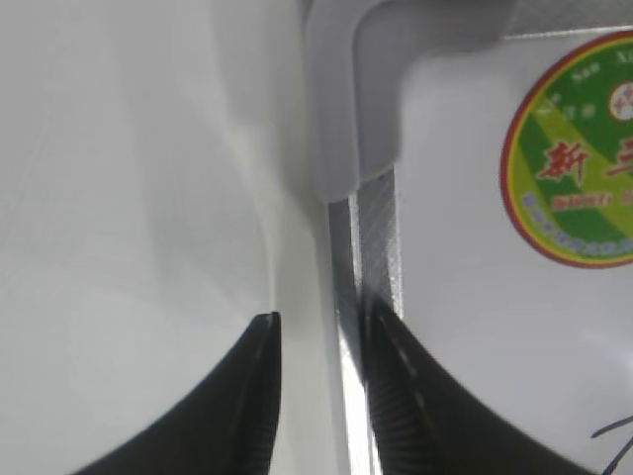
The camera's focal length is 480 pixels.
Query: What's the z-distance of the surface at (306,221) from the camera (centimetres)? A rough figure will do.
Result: The camera is 12 cm from the surface at (306,221).
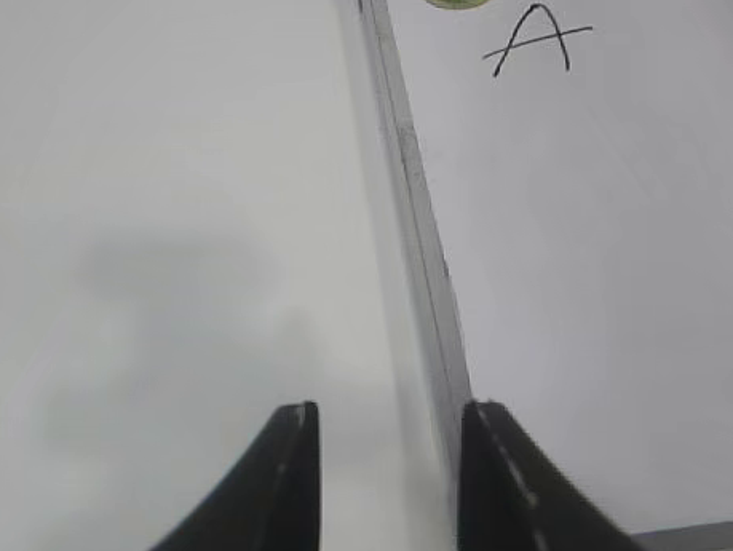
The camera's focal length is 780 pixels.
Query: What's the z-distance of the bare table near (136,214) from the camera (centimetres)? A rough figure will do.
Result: The camera is 45 cm from the bare table near (136,214).
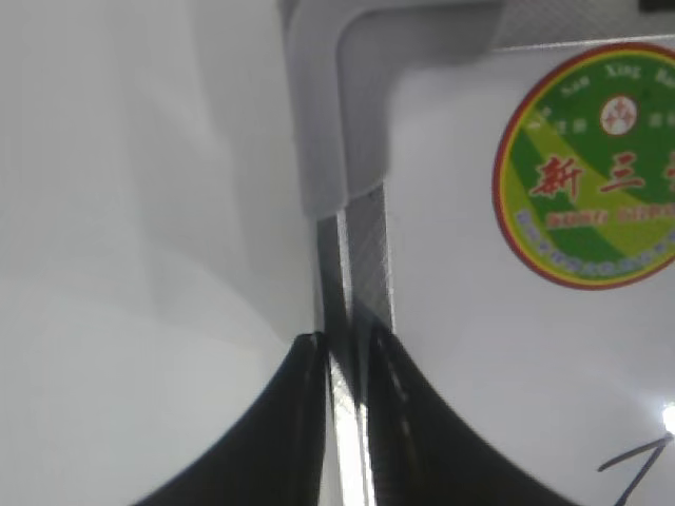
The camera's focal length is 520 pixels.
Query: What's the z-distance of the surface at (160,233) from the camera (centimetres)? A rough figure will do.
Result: The camera is 12 cm from the surface at (160,233).
